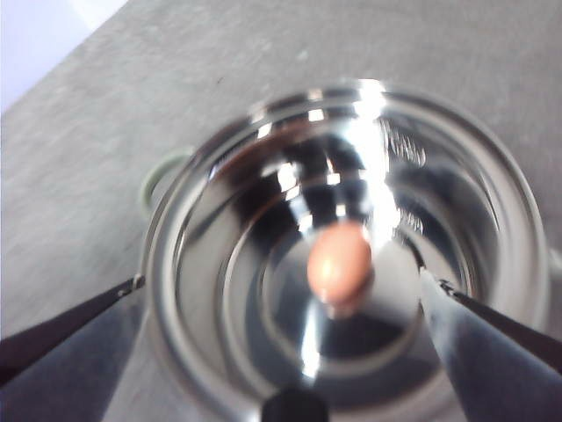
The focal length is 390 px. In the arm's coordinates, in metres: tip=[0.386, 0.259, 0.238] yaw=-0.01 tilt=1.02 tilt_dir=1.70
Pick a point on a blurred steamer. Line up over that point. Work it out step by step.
Blurred steamer: pixel (241, 294)
Going straight down, the gripper lands at: (345, 408)
Offset right in the picture ≈ -0.075 m
Offset up in the picture ≈ 0.077 m
Picture right, in the arm's axes = (cos(yaw), sin(yaw)) = (cos(-0.01), sin(-0.01)) = (1.000, -0.010)
Picture up, in the arm's axes = (-sin(yaw), cos(yaw)) = (0.010, 1.000)
Move = offset right × picture right + offset up × picture up = -0.075 × (1.000, -0.010) + 0.077 × (0.010, 1.000) = (-0.074, 0.078) m
Target = tip + move = (0.386, 0.259) + (-0.074, 0.078) = (0.312, 0.337) m
Distance to move = √((-0.074)² + 0.078²) = 0.108 m
Lined up before the move (within 0.02 m)? 0.108 ≥ 0.02, so no
